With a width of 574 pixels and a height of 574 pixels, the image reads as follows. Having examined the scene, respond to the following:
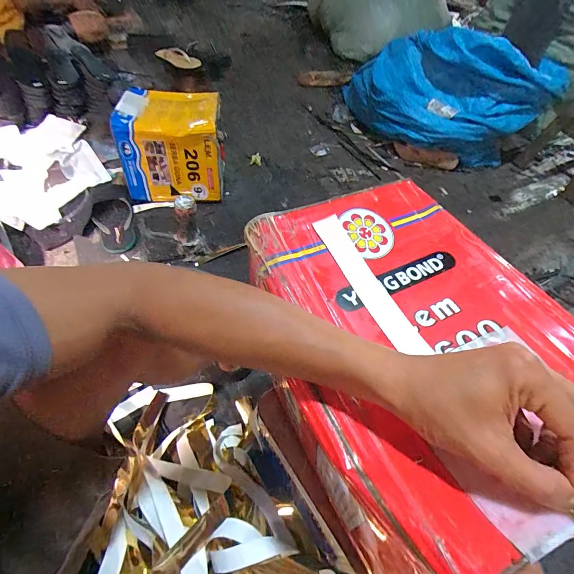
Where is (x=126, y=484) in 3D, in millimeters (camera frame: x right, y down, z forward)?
(-267, 328, 580)

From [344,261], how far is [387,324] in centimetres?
7.9

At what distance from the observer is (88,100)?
1153 mm

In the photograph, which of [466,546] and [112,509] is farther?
[112,509]

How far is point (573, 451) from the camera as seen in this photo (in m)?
0.200

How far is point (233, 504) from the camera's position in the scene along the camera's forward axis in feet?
1.803

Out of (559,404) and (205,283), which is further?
(205,283)

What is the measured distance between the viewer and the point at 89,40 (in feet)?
4.776

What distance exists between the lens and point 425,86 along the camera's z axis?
107.6 cm

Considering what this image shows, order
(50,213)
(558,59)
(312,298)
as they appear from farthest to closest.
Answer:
1. (558,59)
2. (50,213)
3. (312,298)

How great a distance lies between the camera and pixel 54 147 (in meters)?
1.126

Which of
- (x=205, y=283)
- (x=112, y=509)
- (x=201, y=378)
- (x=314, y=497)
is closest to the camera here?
(x=205, y=283)

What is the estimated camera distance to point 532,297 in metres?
0.337

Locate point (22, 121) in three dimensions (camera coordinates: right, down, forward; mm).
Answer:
(-860, -539, 1130)

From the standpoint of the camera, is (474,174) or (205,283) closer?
(205,283)

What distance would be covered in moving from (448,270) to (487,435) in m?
0.201

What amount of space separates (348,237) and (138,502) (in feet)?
1.719

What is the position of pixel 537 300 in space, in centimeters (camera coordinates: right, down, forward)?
(24.1, 1.3, 33.5)

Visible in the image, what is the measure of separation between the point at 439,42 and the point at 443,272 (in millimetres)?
977

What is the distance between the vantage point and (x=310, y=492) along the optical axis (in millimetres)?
420

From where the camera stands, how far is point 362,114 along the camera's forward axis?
1.237 metres

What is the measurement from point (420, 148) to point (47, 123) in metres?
1.246

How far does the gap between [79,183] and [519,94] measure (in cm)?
129.0
